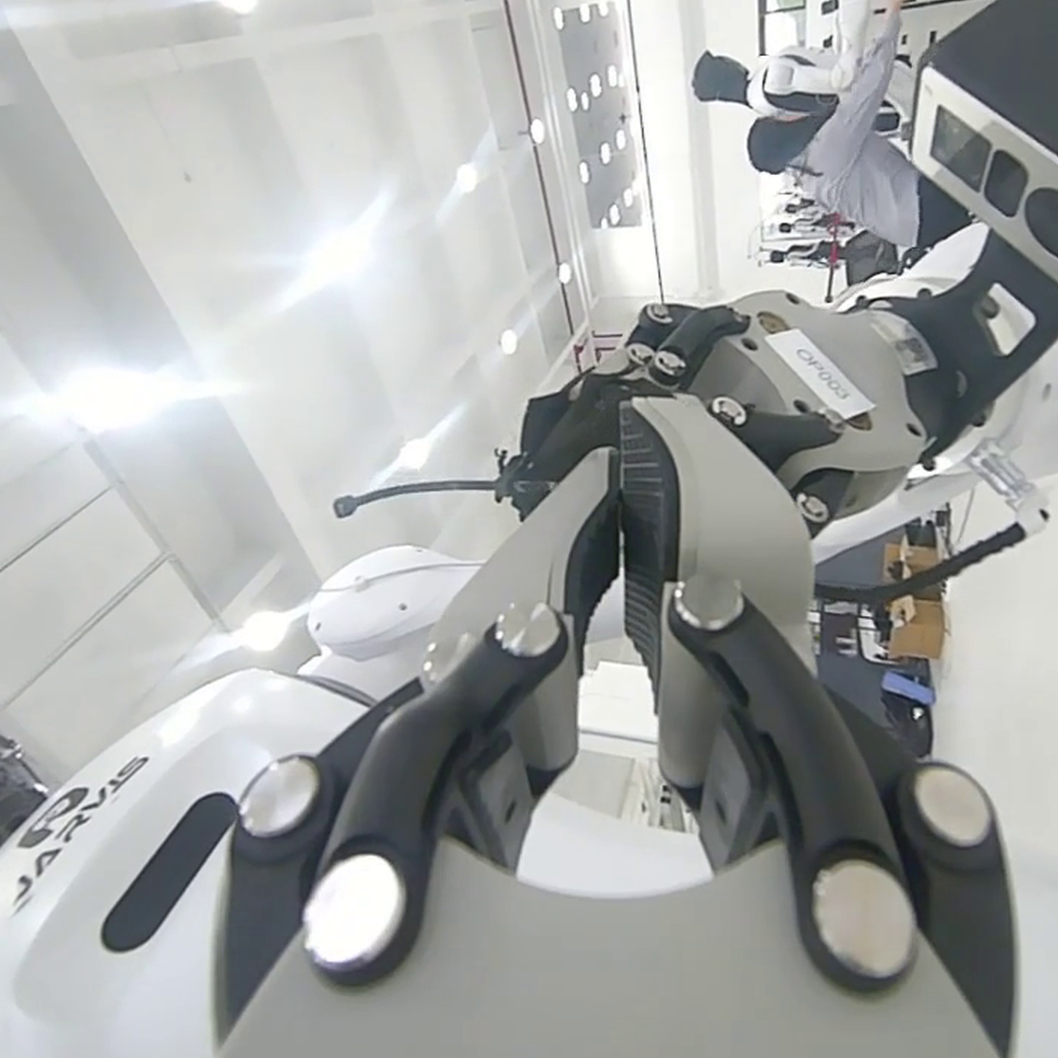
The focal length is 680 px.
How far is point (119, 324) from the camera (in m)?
4.037
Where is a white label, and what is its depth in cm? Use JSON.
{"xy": [807, 359], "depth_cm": 20.6}
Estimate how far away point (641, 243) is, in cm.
746.8
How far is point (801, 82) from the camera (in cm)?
262.1
